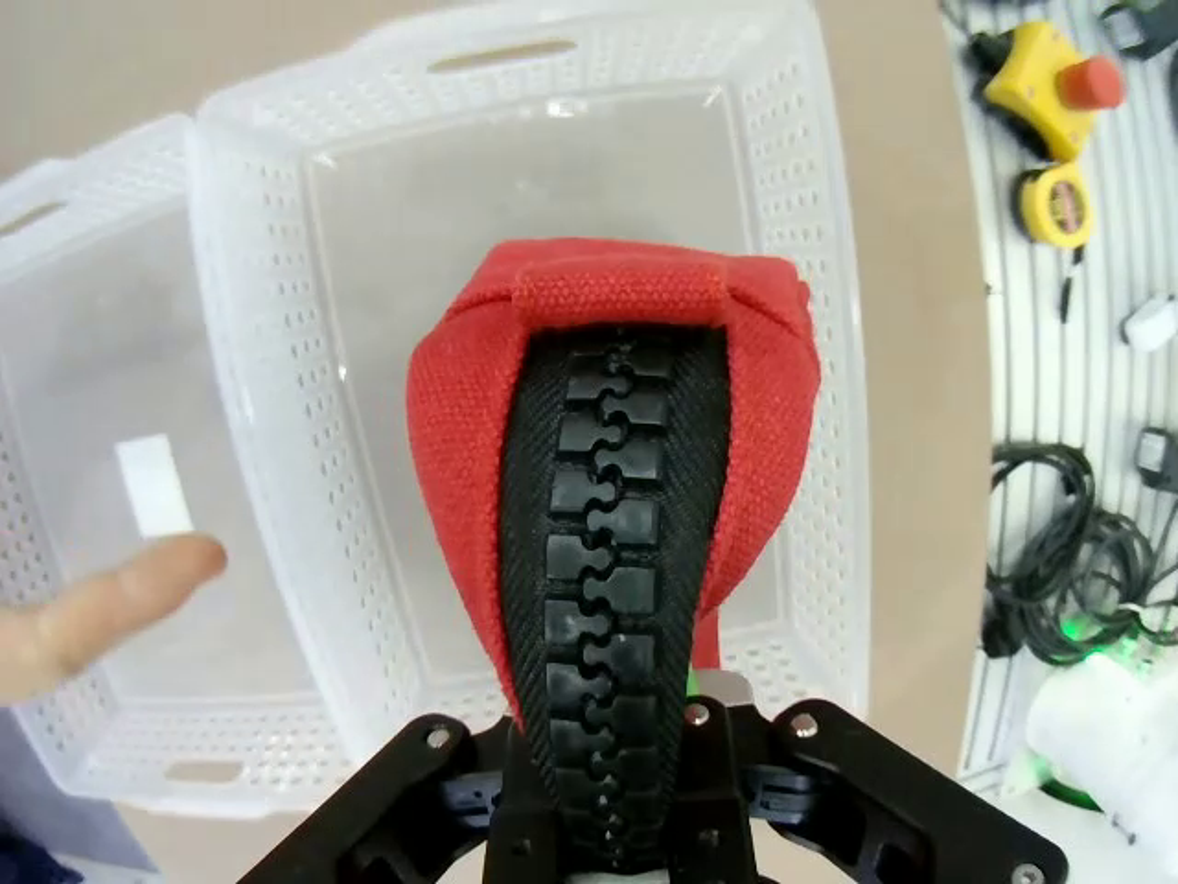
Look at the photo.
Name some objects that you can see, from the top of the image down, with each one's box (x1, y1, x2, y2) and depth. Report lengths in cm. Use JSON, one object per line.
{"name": "white plastic basket", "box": [197, 0, 869, 757], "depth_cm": 25.7}
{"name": "white plastic basket", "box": [0, 118, 350, 816], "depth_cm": 27.8}
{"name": "yellow tape measure", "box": [1018, 162, 1095, 250], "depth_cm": 36.6}
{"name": "white paper piece", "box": [116, 435, 193, 540], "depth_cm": 28.6}
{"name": "black coiled cable", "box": [983, 444, 1178, 667], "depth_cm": 46.2}

